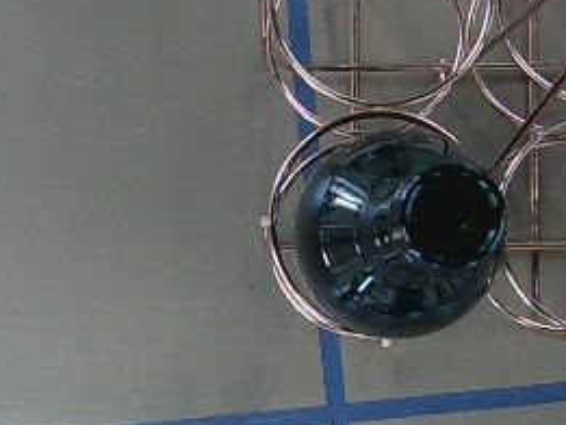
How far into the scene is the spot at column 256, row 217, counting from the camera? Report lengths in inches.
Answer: 19.6
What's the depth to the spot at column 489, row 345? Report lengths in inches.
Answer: 19.3
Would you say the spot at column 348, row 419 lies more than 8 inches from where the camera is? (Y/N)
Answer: Y
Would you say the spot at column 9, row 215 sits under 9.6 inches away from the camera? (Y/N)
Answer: N
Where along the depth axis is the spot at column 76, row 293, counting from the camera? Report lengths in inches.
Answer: 19.5
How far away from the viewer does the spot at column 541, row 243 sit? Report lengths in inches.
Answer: 19.4
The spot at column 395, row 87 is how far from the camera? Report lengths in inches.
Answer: 19.9
